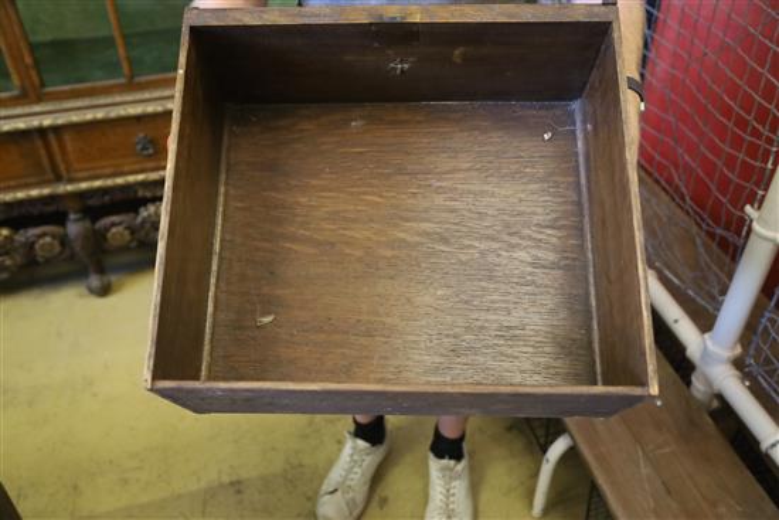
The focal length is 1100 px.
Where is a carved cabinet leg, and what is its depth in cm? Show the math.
Pixel: (87, 248)
Endpoints: (71, 199), (102, 295)
Size in pixels = sqrt((102 - 71)**2 + (295 - 199)**2) = 101 px
Actual size ~ 23.0 cm
Depth = focal length * actual size / size in pixels = 1100 * 23.0 / 101 = 250.5 cm
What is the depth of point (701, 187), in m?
2.307
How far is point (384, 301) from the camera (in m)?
1.569
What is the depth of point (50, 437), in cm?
226.3
